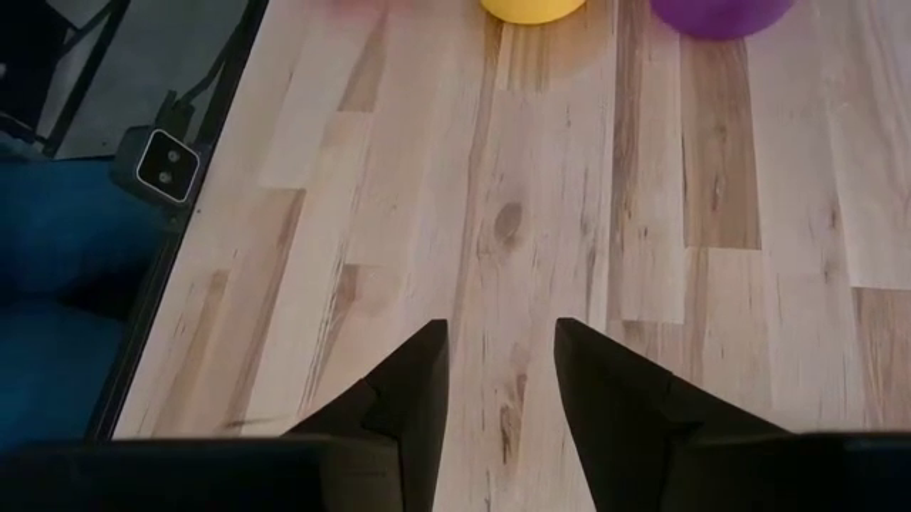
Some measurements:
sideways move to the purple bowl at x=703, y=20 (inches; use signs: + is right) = +6.1
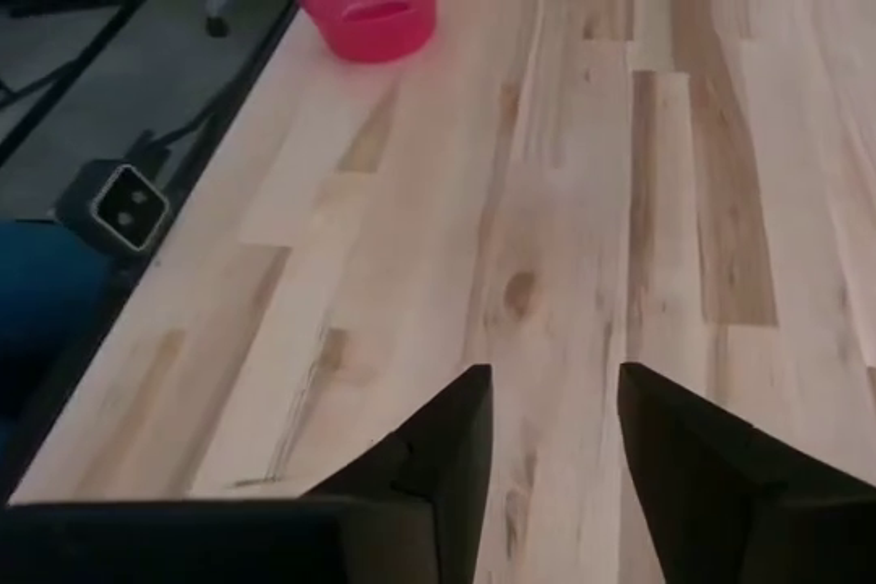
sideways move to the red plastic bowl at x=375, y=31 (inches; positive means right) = -4.9
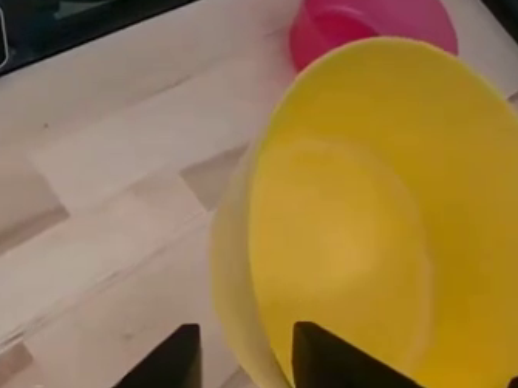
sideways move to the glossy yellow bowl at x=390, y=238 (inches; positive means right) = +2.3
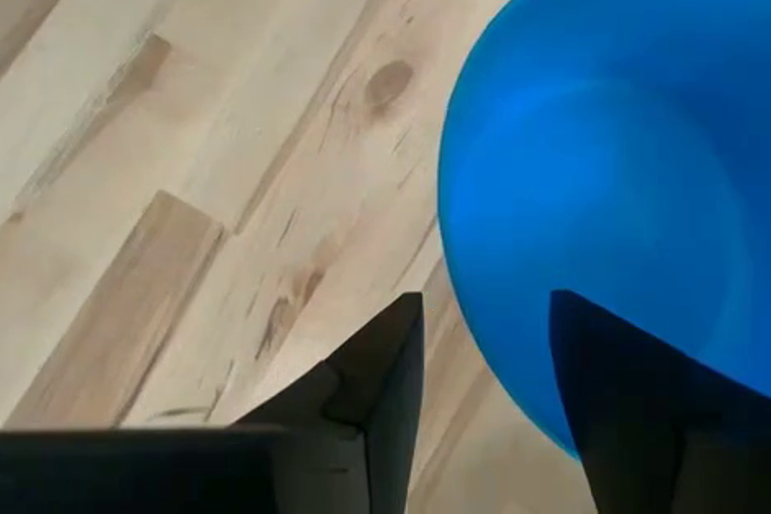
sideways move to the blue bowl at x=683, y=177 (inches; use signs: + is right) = +2.4
